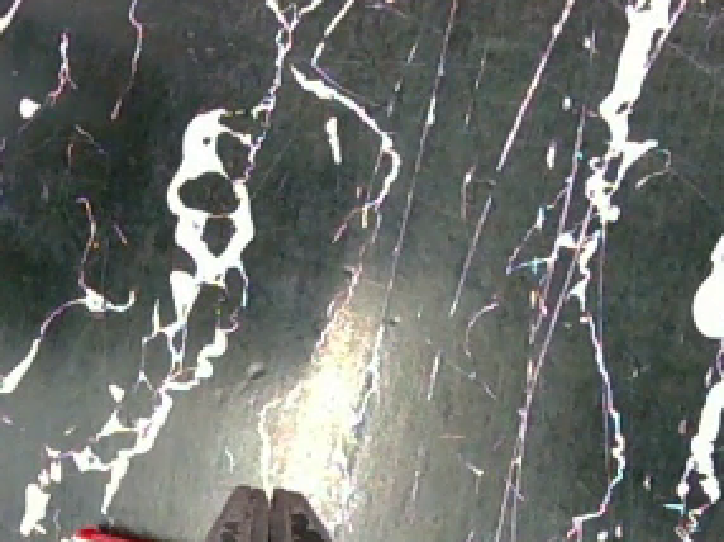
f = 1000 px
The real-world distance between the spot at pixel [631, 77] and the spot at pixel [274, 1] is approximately 8.9 centimeters.
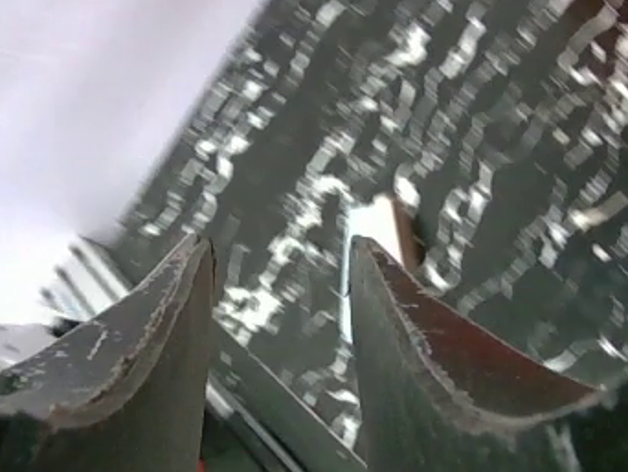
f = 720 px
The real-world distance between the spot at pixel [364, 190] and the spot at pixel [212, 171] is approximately 19.9 centimeters.
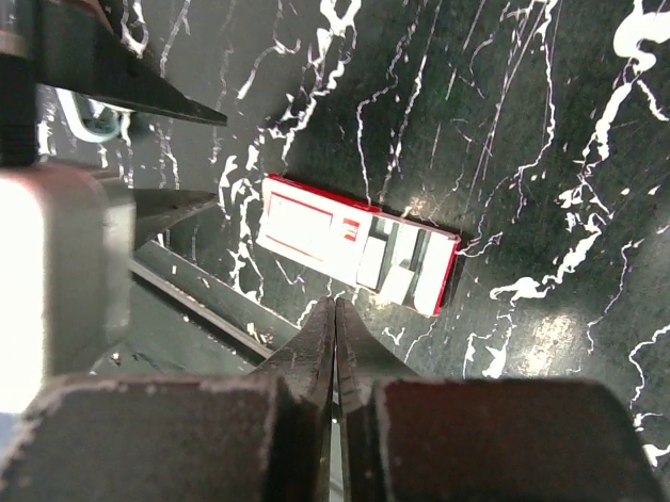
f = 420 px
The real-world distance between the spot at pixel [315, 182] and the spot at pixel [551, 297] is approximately 12.6 centimeters.
